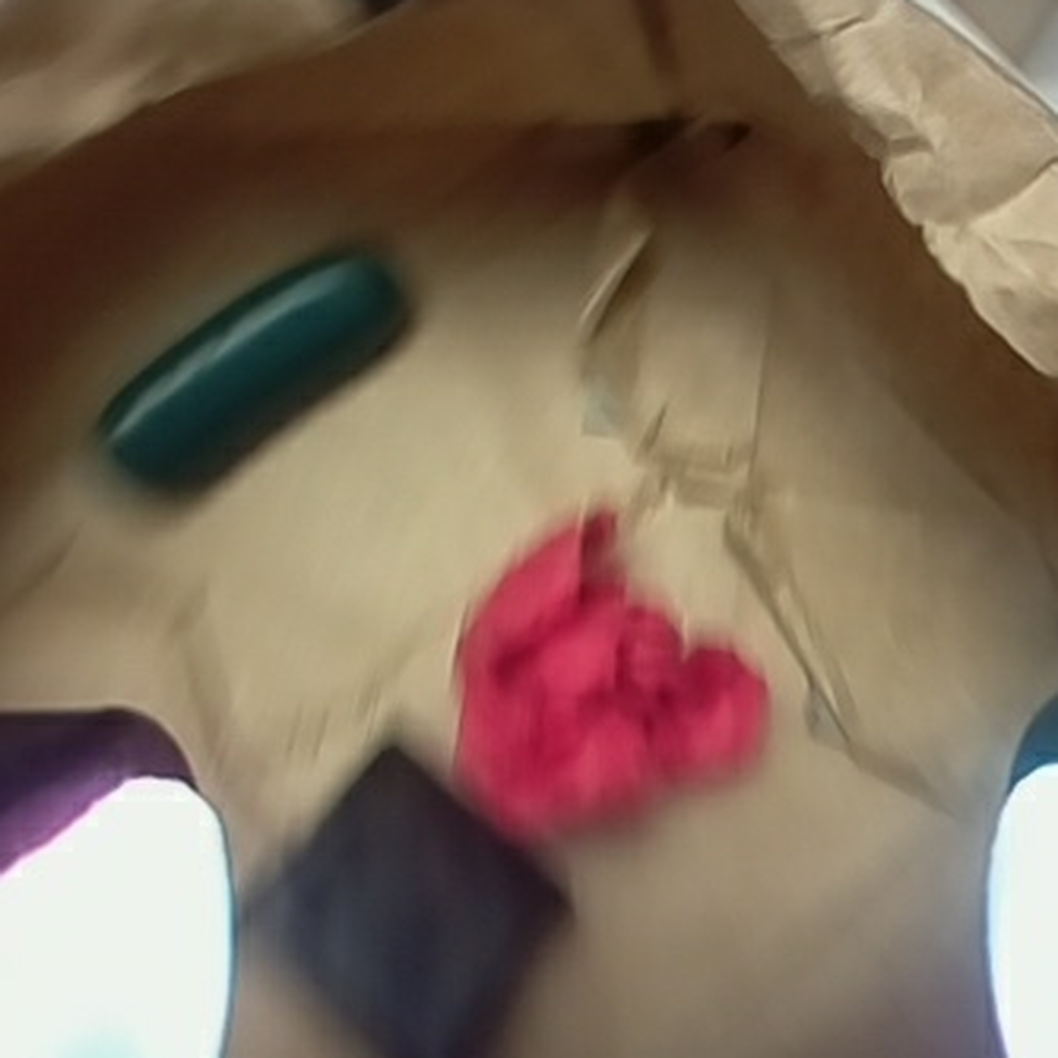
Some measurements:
**Question:** How much jaw opening does the red paper seen at 590,704 require?
A. 99 mm
B. 46 mm
C. 213 mm
D. 459 mm
**Answer:** B

